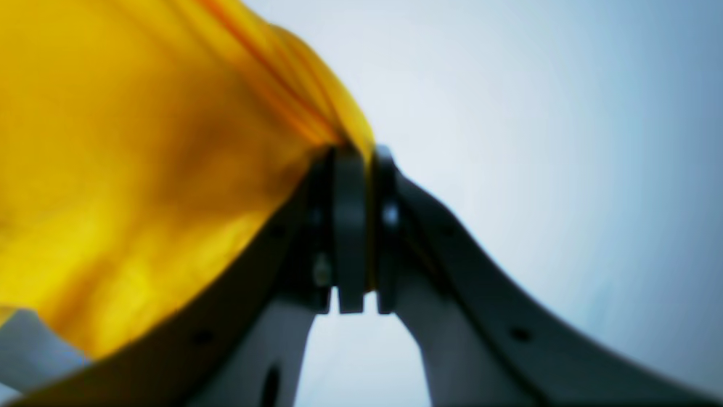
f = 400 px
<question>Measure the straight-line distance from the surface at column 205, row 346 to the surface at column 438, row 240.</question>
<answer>roughly 0.046m</answer>
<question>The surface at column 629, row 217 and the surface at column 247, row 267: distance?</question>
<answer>roughly 0.779m</answer>
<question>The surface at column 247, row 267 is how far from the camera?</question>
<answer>roughly 0.076m</answer>
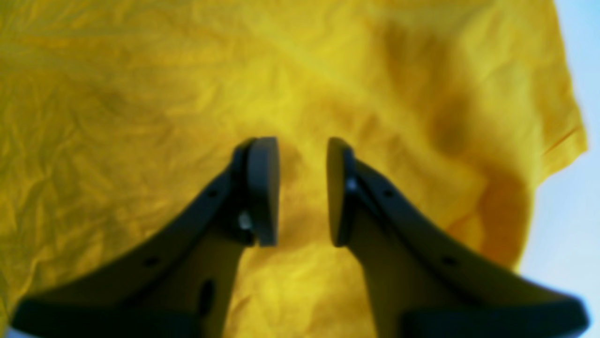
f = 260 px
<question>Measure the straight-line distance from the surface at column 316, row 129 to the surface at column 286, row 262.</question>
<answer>roughly 0.090m</answer>
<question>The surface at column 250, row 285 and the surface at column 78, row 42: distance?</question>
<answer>roughly 0.216m</answer>
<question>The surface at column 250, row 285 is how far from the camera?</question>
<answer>roughly 0.171m</answer>
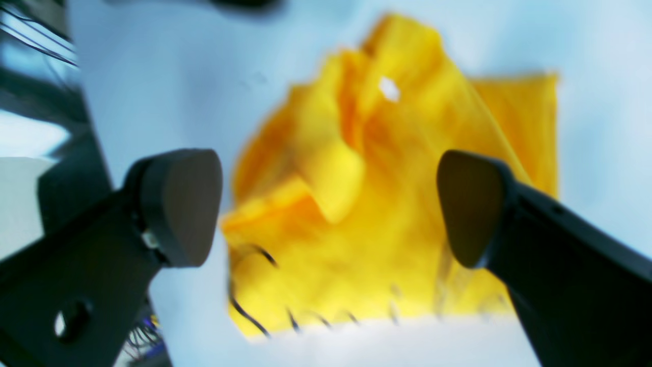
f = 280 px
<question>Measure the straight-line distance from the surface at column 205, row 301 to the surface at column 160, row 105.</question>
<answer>roughly 0.197m</answer>
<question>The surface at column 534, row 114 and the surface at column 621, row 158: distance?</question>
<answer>roughly 0.060m</answer>
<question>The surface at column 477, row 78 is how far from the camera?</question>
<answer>roughly 0.212m</answer>
